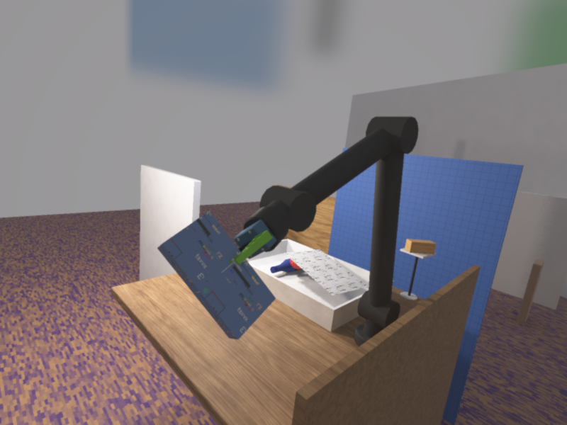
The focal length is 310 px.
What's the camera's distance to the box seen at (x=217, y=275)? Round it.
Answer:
0.46 m.
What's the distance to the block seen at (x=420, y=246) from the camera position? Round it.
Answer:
1.21 m.
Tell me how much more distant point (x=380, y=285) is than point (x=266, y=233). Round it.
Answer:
0.34 m.
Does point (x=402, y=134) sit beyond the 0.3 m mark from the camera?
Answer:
Yes.
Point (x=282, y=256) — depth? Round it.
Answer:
1.59 m.
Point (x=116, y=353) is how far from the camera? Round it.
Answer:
1.82 m.
